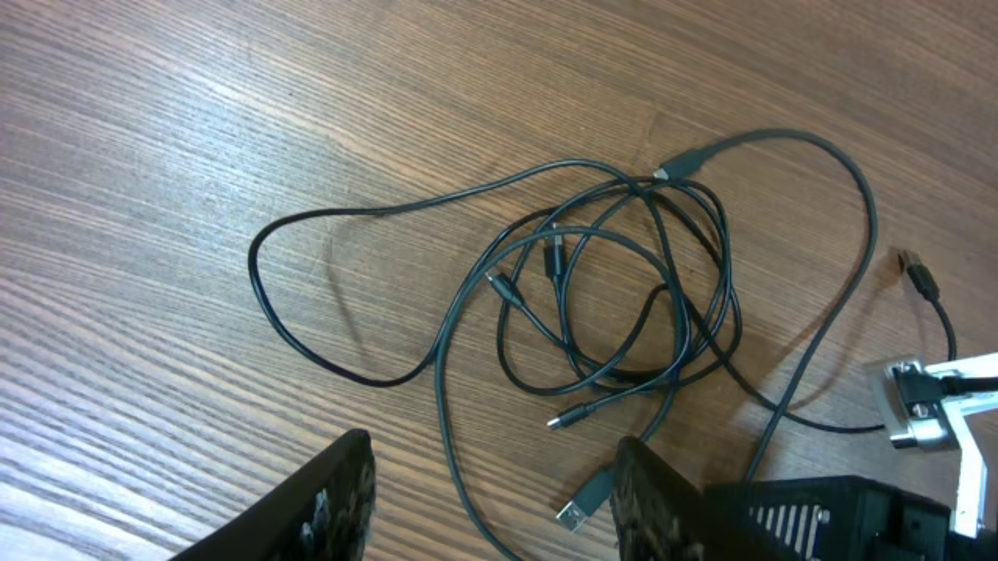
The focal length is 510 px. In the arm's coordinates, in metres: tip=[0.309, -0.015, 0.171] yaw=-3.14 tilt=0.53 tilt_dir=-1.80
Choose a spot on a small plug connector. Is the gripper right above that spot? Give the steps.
Small plug connector: at (913, 267)
Spot straight below the gripper: (452, 362)
Offset right in the image ≈ 0.289 m
Offset up in the image ≈ 0.059 m
Image right, in the arm's axes = (cos(yaw), sin(yaw)) = (cos(-3.14), sin(-3.14)) = (-1.000, -0.002)
Image up, in the arm's axes = (-sin(yaw), cos(yaw)) = (0.002, -1.000)
Move = offset right × image right + offset up × image up = 0.289 × (-1.000, -0.002) + 0.059 × (0.002, -1.000) = (-0.289, -0.060) m
Target = tip + move = (0.309, -0.015) + (-0.289, -0.060) = (0.020, -0.075) m
Length of the move = √((-0.289)² + (-0.060)²) = 0.295 m
Lined up (within 0.02 m)? 0.295 ≥ 0.02, so no
